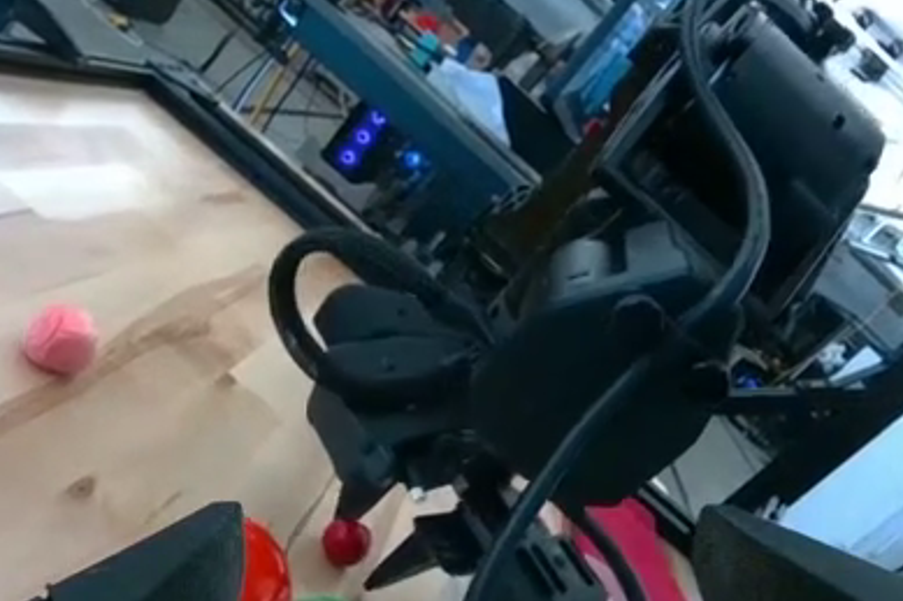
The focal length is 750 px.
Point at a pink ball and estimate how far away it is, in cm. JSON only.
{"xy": [56, 339], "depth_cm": 36.3}
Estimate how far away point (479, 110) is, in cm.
130.5
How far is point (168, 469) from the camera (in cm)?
37.6
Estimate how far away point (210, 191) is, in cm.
70.8
